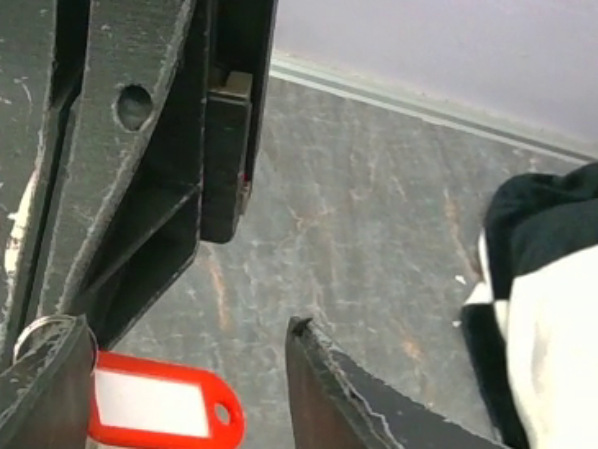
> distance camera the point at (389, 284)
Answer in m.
Roughly 0.664 m from the viewpoint.
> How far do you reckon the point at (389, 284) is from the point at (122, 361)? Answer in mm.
They're about 525 mm apart.
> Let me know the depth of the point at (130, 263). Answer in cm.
The point at (130, 263) sits about 18.6 cm away.
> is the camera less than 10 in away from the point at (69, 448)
yes
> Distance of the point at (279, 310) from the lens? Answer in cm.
Estimated at 61.3 cm.
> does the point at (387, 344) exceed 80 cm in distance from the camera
no
